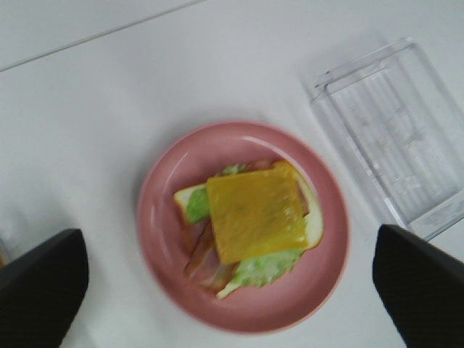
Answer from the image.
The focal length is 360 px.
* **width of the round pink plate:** 7.9 inches
